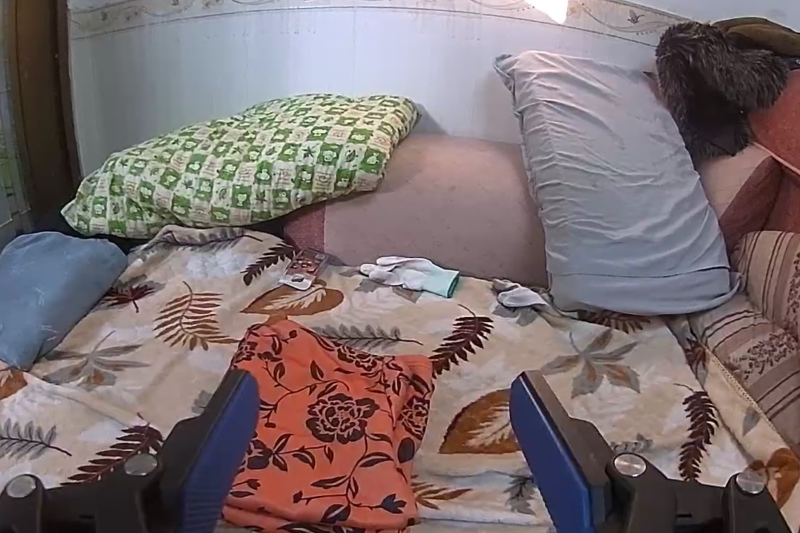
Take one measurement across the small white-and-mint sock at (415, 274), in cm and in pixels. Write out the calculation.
Real size ≈ 17.2 cm
Edge pixels: (365, 263), (456, 283)
Size in pixels = √((456 - 365)² + (283 - 263)²) = 93 px
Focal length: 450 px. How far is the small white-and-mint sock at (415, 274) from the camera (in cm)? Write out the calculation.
Depth = focal length · real size / size in pixels = 450 · 17.2 / 93 = 83.2 cm
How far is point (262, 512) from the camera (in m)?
0.345
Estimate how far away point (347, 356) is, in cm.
54.4
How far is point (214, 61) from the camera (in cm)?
107.1
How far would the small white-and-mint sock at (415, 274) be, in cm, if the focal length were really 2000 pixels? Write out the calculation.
Depth = focal length · real size / size in pixels = 2000 · 17.2 / 93 = 369.9 cm
